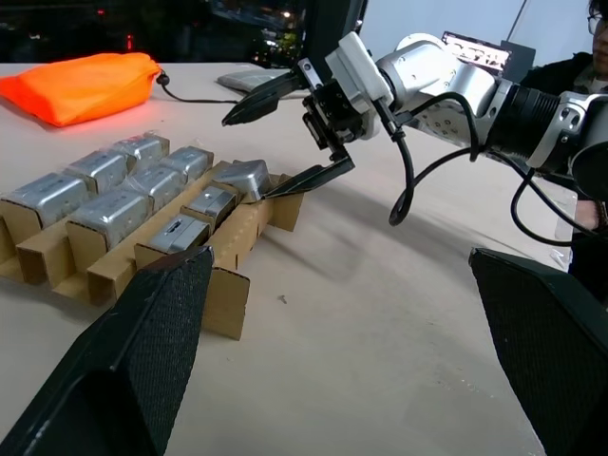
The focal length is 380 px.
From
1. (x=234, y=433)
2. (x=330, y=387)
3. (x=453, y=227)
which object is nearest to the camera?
(x=234, y=433)

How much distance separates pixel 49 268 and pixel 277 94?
0.211 m

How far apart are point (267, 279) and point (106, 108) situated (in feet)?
1.108

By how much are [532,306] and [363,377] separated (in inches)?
6.52

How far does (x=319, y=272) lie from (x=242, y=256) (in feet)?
0.214

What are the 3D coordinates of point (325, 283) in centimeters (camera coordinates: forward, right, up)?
(29.0, 1.6, -4.1)

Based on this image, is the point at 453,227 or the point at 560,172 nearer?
the point at 560,172

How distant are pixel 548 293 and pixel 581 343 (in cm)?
1.1

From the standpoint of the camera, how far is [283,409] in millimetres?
195

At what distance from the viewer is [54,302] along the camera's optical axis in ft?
0.725

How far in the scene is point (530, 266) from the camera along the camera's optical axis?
80mm

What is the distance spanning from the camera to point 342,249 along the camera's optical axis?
0.334m

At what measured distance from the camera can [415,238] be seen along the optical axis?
1.244 feet

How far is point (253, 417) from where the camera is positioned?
0.187 metres

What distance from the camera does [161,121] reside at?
49.4cm

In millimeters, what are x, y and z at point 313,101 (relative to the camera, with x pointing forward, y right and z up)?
(308, 8, 106)

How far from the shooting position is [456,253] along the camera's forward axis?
14.69 inches

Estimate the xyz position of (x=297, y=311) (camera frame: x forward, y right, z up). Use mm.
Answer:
(259, -4, -56)

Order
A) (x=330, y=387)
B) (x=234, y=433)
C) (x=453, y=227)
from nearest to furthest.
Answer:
(x=234, y=433), (x=330, y=387), (x=453, y=227)

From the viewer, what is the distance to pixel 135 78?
49.0 centimetres

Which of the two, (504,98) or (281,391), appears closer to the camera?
(281,391)

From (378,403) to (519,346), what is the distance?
15.1 centimetres

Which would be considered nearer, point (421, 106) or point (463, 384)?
point (463, 384)
